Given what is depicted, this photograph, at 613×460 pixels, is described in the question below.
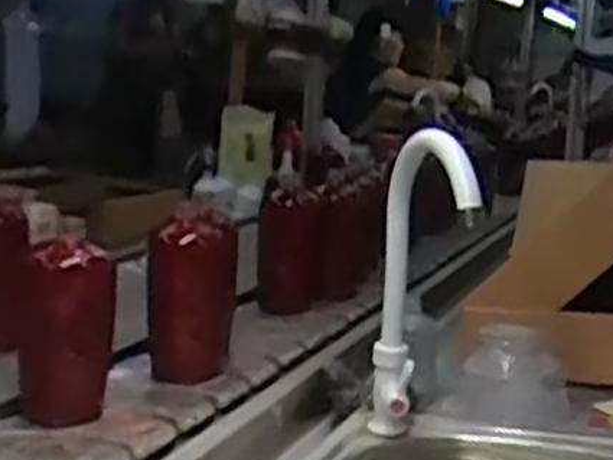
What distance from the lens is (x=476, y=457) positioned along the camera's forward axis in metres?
1.031

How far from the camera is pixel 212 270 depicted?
117.0 cm

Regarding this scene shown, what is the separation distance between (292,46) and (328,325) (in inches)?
62.11

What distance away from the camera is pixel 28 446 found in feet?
3.128

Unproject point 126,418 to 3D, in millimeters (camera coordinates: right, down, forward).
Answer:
(-175, 185, 1022)

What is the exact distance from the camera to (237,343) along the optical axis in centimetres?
124.8

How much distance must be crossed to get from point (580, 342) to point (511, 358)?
10.4 cm

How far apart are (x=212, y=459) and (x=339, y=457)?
0.119 meters

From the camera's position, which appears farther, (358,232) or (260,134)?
(260,134)

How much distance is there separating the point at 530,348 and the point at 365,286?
475mm

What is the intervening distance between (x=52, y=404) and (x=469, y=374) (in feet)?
1.412

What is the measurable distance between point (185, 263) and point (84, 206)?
804 millimetres

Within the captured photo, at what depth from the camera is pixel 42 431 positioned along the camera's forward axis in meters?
0.993

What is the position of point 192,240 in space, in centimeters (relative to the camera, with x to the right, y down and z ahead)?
(-12.4, 1.1, 114.1)

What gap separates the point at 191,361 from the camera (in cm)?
116.9

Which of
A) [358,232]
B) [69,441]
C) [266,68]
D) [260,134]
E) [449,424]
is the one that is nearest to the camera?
[69,441]

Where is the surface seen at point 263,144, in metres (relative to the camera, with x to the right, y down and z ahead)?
(-0.102, -0.202, 2.479)

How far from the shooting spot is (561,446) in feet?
3.311

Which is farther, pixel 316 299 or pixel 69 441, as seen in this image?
pixel 316 299

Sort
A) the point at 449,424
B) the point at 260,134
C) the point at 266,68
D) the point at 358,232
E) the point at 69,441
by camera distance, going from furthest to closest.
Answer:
the point at 266,68 → the point at 260,134 → the point at 358,232 → the point at 449,424 → the point at 69,441

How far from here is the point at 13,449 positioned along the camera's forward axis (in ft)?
3.102

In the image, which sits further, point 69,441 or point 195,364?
point 195,364

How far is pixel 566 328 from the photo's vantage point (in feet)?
3.748
